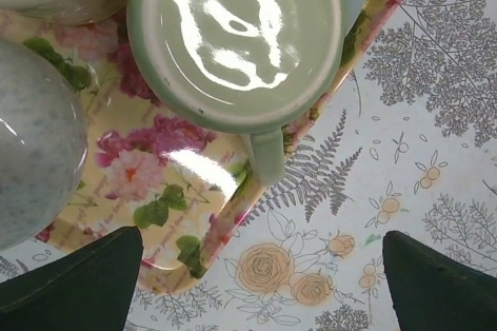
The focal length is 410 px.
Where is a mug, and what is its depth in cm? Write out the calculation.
Pixel: (236, 15)
Endpoints: (135, 59), (339, 59)
Size in the image = 339 - 135 = 204 px
Actual size ≈ 7.5 cm
Distance = focal length * actual size / size in the image = 410 * 7.5 / 204 = 15.1 cm
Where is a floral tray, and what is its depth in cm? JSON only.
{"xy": [196, 187], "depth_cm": 25.6}
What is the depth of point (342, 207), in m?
0.283
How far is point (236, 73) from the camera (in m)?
0.149
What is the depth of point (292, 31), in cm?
14.8
